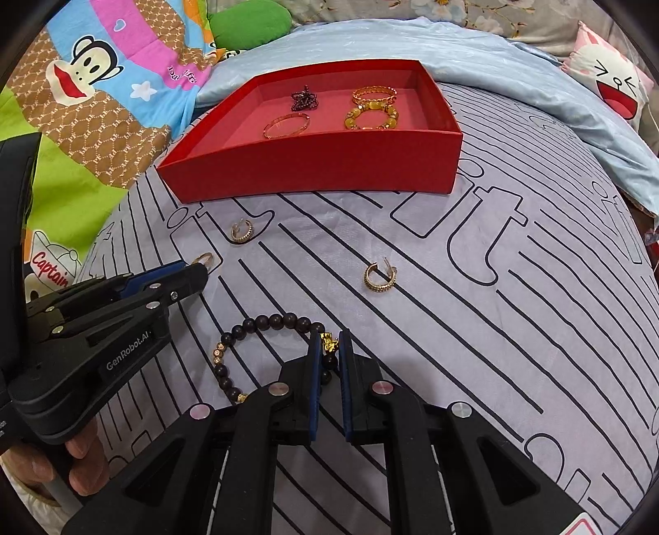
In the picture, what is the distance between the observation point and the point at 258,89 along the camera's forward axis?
0.295 meters

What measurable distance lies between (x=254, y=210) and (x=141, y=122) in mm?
411

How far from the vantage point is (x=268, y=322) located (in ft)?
0.450

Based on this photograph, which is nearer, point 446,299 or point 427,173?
point 446,299

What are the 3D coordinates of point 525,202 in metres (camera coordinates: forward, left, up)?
(0.147, -0.149, 0.057)

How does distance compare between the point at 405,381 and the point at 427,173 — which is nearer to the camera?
the point at 405,381

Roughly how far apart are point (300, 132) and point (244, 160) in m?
0.108

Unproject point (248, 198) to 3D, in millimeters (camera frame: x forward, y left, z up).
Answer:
(194, 67, 64)

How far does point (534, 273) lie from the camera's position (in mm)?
121

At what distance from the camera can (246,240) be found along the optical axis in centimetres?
17.1

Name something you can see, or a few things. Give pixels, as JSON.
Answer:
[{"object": "dark bead bracelet", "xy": [271, 323]}]

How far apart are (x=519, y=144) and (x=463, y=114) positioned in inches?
2.92

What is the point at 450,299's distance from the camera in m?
0.126

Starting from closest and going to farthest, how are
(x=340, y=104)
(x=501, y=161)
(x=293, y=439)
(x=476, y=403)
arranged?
(x=293, y=439) < (x=476, y=403) < (x=501, y=161) < (x=340, y=104)

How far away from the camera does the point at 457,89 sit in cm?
26.0

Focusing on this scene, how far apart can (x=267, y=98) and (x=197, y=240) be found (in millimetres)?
275

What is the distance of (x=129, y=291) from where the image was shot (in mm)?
118

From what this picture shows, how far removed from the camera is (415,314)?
12.7cm
